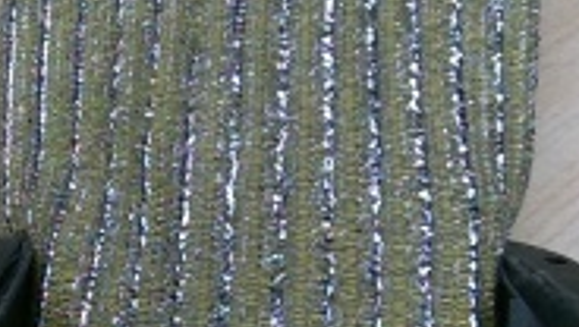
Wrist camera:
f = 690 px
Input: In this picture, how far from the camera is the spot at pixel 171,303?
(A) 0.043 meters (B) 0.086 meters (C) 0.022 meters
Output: B
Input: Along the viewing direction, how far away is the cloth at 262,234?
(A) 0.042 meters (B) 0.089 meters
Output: B
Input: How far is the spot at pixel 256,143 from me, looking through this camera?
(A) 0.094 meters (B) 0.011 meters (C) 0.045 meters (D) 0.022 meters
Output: A
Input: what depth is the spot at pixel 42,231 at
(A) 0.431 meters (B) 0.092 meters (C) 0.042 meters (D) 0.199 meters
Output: B
